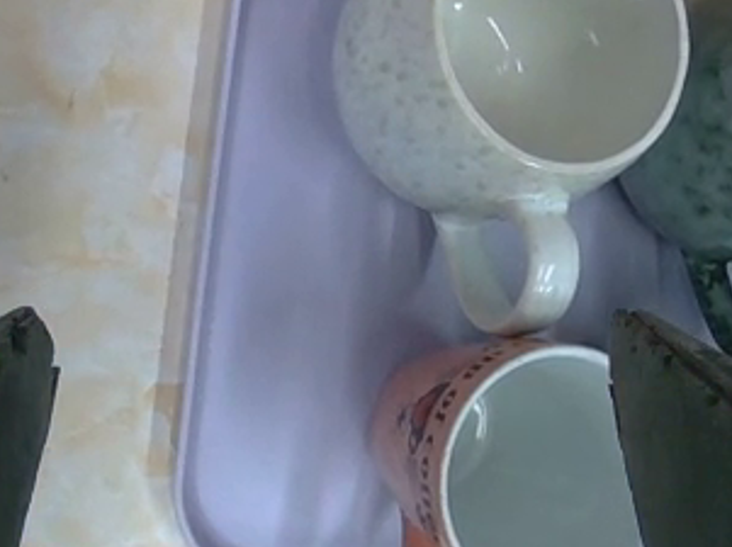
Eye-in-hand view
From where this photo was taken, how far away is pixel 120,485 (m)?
about 0.304 metres
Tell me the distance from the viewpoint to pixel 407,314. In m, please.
about 0.331 metres
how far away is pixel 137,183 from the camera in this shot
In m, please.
about 0.304 metres
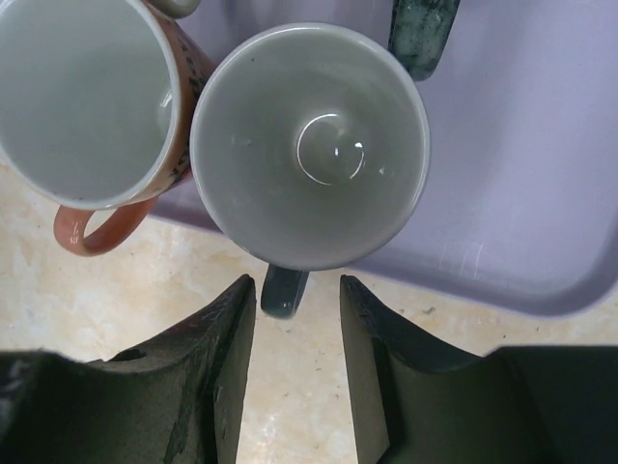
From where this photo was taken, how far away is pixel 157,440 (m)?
about 0.056 metres
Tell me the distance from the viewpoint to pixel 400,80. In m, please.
about 0.099 metres
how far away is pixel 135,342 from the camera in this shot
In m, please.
about 0.237 metres
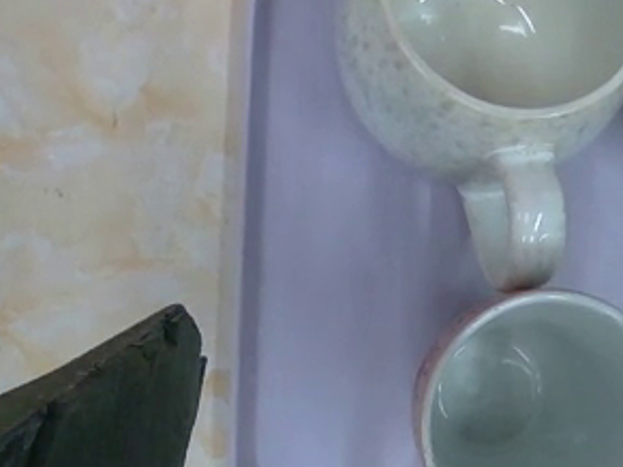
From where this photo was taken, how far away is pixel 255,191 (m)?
about 0.301 metres
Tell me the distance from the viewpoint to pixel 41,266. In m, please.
about 0.302 metres
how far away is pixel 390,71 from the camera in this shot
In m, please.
about 0.226 metres
